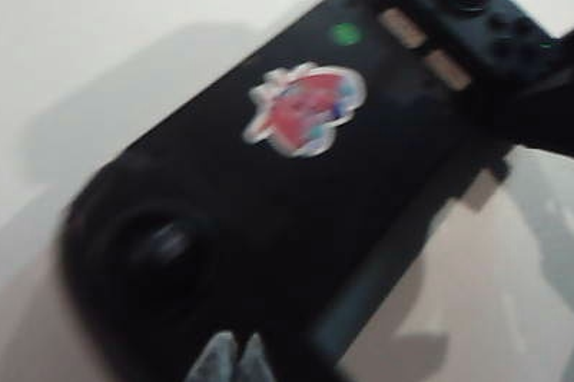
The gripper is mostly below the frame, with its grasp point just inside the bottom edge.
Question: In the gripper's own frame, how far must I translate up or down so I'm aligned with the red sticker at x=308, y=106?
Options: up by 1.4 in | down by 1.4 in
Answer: down by 1.4 in

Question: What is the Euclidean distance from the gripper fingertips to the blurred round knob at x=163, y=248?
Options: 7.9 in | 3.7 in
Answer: 3.7 in

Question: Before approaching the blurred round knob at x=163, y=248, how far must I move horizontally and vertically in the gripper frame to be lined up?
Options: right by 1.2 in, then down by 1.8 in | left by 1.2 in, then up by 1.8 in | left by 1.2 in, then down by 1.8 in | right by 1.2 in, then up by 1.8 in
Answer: left by 1.2 in, then down by 1.8 in

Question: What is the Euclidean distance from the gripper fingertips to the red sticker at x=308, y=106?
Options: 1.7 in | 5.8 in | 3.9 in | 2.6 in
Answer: 5.8 in

